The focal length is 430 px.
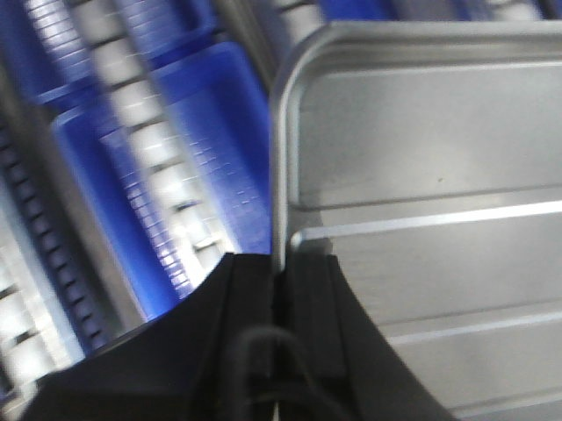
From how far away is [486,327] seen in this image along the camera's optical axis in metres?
0.16

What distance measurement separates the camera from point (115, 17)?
13.01 inches

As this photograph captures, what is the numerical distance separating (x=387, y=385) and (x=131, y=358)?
0.04m

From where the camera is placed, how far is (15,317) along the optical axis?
324 millimetres

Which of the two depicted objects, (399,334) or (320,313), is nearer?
(320,313)

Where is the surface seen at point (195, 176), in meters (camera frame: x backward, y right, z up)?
(-0.329, -0.057, 0.012)

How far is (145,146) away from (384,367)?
0.29 m

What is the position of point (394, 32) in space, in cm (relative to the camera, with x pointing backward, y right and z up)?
(-11.0, 3.2, 4.1)

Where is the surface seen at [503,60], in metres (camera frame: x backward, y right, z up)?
(-0.128, 0.069, 0.039)

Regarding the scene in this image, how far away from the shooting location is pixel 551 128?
0.461 ft

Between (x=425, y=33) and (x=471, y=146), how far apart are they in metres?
0.04

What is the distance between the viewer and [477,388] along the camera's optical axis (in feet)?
0.54

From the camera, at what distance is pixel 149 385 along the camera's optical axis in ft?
0.21

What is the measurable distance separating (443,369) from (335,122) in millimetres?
100

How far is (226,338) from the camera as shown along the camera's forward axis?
8.4cm

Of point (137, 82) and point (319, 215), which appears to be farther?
point (137, 82)

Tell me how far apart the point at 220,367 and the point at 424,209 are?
0.09m

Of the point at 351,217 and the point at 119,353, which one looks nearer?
the point at 119,353

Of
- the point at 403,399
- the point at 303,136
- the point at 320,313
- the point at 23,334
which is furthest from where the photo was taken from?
the point at 23,334

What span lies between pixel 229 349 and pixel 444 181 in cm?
9.3

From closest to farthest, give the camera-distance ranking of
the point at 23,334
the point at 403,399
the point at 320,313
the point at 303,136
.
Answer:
the point at 403,399, the point at 320,313, the point at 303,136, the point at 23,334

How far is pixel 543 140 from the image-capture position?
0.464 feet

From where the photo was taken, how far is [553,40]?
0.405ft
